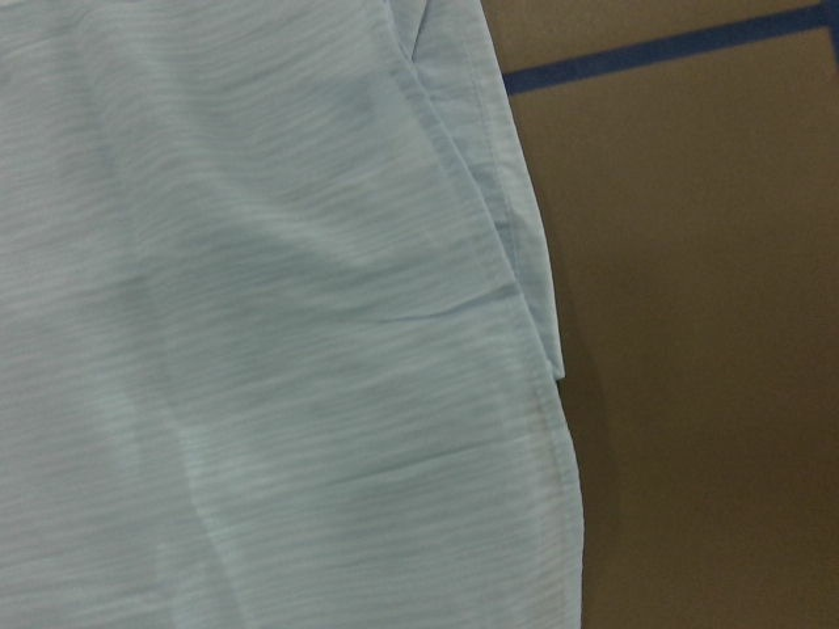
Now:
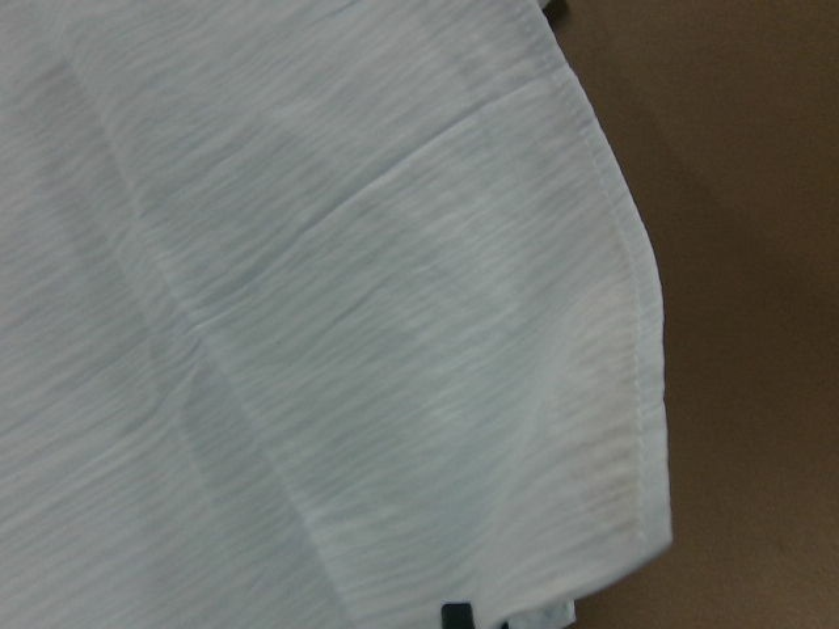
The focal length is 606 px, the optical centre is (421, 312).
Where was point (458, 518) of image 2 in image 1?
out of view
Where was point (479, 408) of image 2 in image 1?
out of view
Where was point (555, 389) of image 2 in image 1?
out of view
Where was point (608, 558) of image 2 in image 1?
out of view
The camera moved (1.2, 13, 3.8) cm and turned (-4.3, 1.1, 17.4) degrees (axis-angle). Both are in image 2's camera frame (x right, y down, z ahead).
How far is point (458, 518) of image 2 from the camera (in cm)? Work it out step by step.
Same point in image 1: out of view, so can't triangulate
Depth by eye ≈ 19.9 cm
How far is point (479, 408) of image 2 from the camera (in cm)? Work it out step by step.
Same point in image 1: out of view, so can't triangulate
Depth by eye ≈ 20.8 cm
